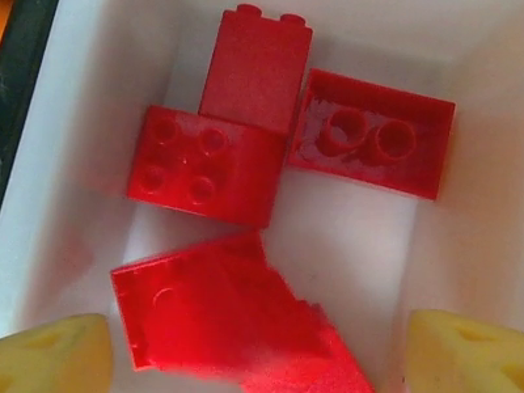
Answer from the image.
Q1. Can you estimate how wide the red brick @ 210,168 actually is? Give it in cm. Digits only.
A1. 3.1

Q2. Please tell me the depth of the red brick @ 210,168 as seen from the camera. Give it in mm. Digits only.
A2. 163

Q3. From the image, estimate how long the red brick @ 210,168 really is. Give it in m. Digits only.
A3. 0.047

